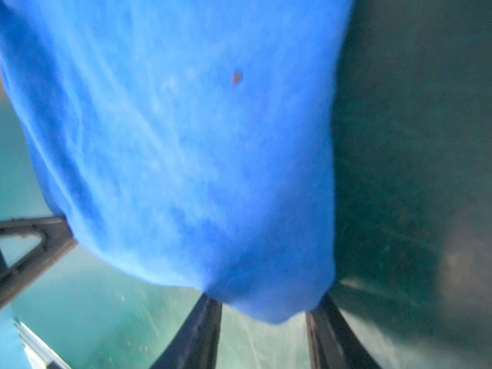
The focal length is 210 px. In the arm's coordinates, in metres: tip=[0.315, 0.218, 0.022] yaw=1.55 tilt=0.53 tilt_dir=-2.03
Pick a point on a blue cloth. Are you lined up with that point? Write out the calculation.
Blue cloth: pixel (101, 81)
Going straight down, the gripper lands at: (256, 292)
Offset right in the image ≈ -0.059 m
Offset up in the image ≈ 0.085 m
Image right, in the arm's axes = (cos(yaw), sin(yaw)) = (cos(1.55), sin(1.55)) = (0.021, 1.000)
Image up, in the arm's axes = (-sin(yaw), cos(yaw)) = (-1.000, 0.021)
Move = offset right * image right + offset up * image up = -0.059 * (0.021, 1.000) + 0.085 * (-1.000, 0.021) = (-0.086, -0.057) m
New position = tip + move = (0.315, 0.218) + (-0.086, -0.057) = (0.229, 0.161) m
Distance to move = sqrt((-0.086)^2 + (-0.057)^2) = 0.103 m
Lined up (within 0.02 m)? 0.103 >= 0.02, so no
